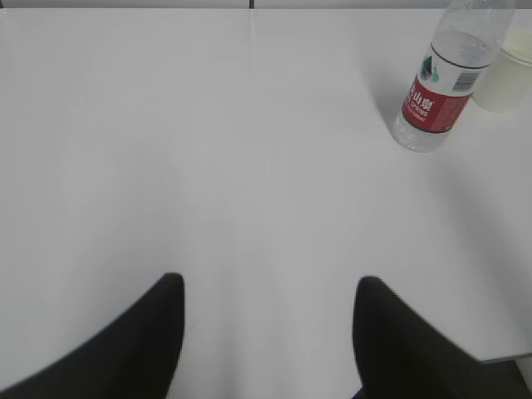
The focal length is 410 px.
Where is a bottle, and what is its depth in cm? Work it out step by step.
Position in the image: (442, 87)
Opposite edges: (423, 57), (477, 82)
Size in the image = sqrt((477 - 423)^2 + (82 - 57)^2) = 60 px
Physical size: about 5.7 cm
Depth = focal length * physical size / size in the image = 410 * 5.7 / 60 = 39.0 cm
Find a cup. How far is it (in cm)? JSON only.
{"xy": [509, 74], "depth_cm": 49.1}
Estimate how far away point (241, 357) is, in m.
0.315
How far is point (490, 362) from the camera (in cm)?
32.4
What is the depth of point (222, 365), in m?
0.310
